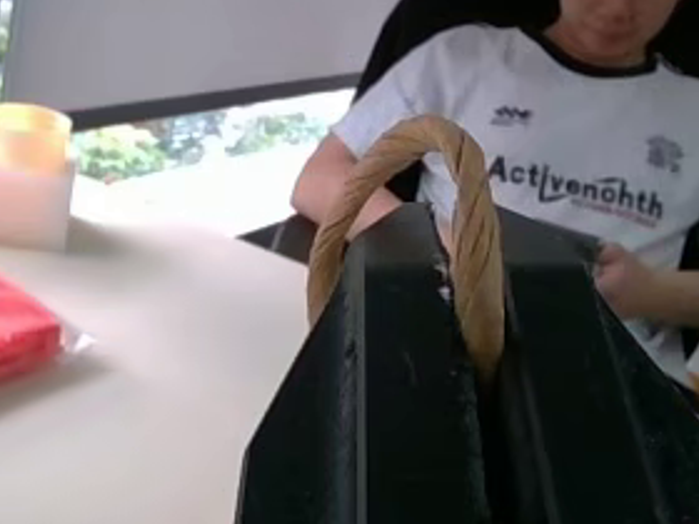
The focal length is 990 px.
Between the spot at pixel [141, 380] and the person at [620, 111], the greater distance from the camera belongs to the person at [620, 111].
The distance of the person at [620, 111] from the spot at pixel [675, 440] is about 112.6cm.
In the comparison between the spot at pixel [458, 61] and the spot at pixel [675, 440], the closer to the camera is the spot at pixel [675, 440].
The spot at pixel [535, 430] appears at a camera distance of 6.4cm.
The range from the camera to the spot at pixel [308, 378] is 7.3cm.
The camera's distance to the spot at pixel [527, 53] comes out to 115.7cm.
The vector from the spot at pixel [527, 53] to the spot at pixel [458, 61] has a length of 8.3cm.
